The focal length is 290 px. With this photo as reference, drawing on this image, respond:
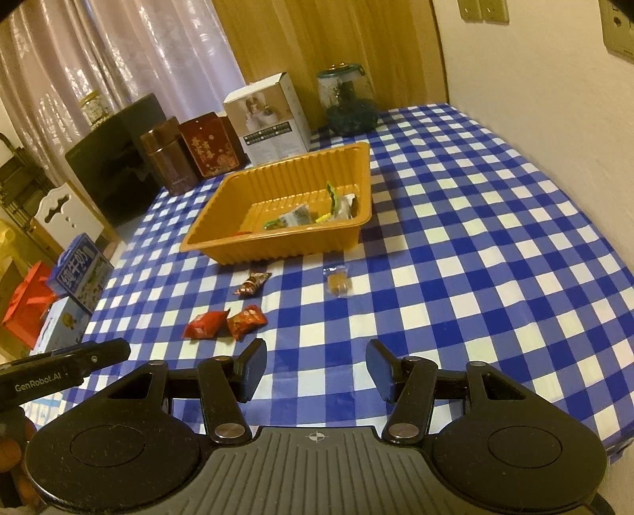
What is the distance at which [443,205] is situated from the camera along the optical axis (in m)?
0.391

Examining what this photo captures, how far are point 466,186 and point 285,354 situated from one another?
1.178 feet

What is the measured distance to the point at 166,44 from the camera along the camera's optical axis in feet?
3.443

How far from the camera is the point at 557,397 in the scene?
18.1 centimetres

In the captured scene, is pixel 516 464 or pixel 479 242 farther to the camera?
pixel 479 242

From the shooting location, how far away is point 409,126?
0.599 meters

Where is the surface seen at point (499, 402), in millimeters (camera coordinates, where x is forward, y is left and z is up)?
(60, -47, -33)

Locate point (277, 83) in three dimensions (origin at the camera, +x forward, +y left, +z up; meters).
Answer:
(0.503, 0.079, 0.384)

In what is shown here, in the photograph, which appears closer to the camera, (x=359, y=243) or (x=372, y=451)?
(x=372, y=451)

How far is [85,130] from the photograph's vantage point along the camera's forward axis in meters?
1.277

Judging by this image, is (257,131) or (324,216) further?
(257,131)

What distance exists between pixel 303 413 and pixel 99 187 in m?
1.077

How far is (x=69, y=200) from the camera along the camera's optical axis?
44.64 inches

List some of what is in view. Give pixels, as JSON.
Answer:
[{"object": "clear-wrapped tan sweet", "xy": [339, 282]}]

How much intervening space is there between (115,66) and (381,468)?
1.909 m

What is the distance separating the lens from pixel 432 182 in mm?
435

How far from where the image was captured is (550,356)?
208 millimetres

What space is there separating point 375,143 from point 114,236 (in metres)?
1.536
